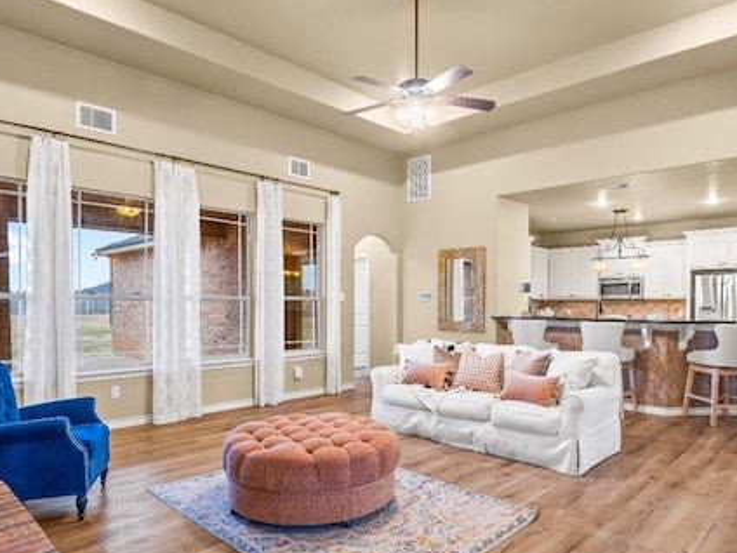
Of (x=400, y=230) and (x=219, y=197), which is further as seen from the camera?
(x=400, y=230)

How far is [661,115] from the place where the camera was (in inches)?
229

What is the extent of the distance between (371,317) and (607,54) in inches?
209

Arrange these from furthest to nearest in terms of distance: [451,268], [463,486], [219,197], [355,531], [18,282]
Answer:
[451,268] → [219,197] → [18,282] → [463,486] → [355,531]

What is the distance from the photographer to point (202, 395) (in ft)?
19.8

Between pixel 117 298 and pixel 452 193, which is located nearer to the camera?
pixel 117 298

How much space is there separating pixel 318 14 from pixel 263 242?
8.47 feet

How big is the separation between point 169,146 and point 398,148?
348 cm

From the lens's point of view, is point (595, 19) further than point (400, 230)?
No

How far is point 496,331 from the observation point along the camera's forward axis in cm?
729

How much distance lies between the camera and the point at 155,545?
2.81m

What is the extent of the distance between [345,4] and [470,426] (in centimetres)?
389

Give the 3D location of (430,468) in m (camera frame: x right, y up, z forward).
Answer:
(0.48, -1.48, 3.99)

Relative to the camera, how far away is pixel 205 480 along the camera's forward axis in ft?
12.4

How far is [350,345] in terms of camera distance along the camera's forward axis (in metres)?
7.72

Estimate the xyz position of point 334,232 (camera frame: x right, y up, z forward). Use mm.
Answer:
(-453, 591, 7360)

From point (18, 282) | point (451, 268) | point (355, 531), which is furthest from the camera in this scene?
point (451, 268)

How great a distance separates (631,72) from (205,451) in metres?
5.49

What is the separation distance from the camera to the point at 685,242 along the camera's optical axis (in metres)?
9.46

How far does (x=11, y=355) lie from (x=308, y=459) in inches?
142

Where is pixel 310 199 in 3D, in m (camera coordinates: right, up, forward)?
(-0.77, 1.02, 7.24)

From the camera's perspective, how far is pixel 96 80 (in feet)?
17.8

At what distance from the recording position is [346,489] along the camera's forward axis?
2920 mm
